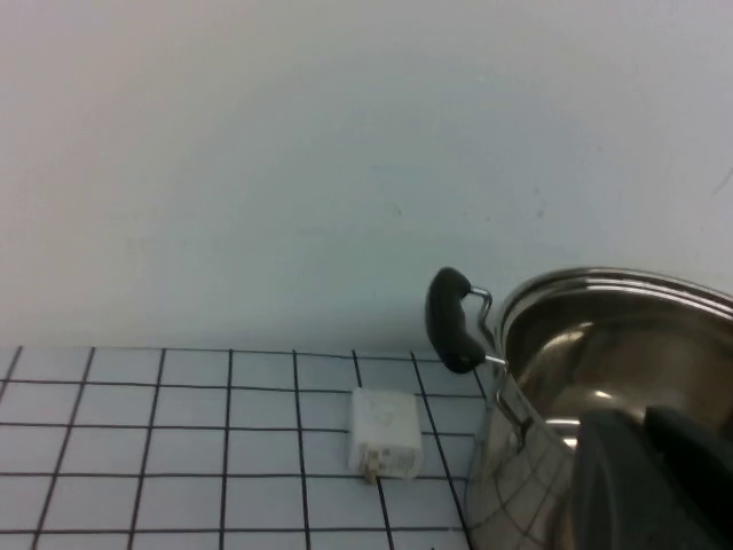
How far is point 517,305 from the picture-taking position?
0.434 metres

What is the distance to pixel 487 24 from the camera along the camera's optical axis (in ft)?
1.495

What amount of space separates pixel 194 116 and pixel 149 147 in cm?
3.7

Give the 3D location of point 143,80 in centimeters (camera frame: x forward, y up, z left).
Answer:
(44.2, 12.9, 13.8)

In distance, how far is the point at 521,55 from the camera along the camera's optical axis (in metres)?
0.470

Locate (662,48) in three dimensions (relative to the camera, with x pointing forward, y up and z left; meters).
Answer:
(0.483, 0.164, -0.208)

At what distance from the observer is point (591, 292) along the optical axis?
473mm

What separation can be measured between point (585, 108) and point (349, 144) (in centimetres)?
17.1

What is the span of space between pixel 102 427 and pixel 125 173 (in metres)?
0.172

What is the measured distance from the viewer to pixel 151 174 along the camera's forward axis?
0.475 m

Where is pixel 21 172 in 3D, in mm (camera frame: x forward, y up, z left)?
(460, 74, 225)

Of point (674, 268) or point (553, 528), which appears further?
point (674, 268)

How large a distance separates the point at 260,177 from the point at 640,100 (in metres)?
0.278

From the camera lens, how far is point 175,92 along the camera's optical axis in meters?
0.448

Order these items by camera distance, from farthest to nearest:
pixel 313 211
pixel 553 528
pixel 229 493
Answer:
pixel 313 211 → pixel 229 493 → pixel 553 528

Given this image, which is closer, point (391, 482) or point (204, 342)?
point (391, 482)

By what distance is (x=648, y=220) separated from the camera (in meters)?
0.559

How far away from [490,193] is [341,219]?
0.115 meters

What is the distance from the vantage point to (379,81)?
18.30 inches

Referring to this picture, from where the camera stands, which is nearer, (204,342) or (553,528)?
(553,528)

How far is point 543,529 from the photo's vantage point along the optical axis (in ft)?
1.188

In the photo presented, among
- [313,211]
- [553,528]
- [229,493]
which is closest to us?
[553,528]

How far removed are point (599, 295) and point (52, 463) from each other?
14.62 inches
